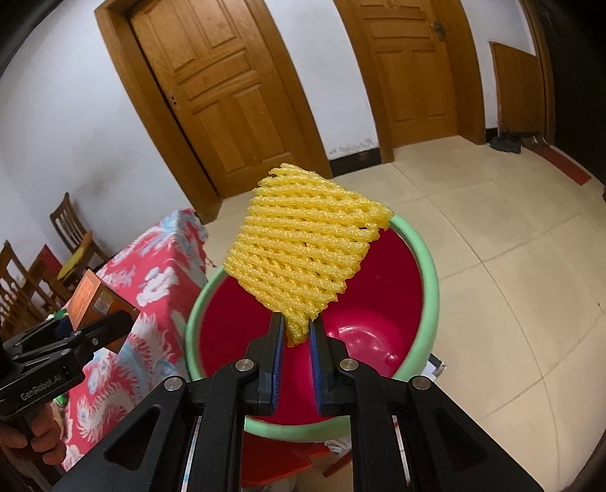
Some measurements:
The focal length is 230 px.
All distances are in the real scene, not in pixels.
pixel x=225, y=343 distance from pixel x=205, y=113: 163.4 cm
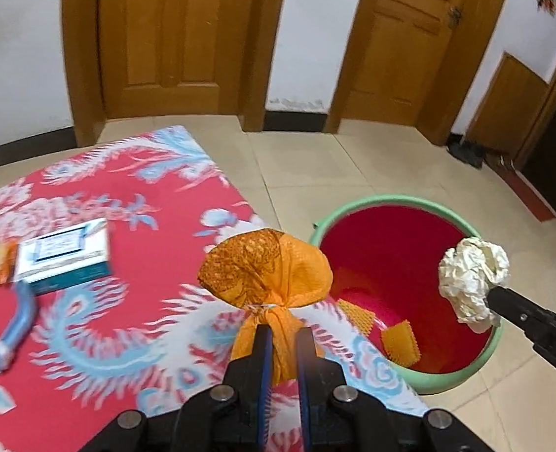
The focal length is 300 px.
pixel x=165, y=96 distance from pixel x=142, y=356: 163.2 cm
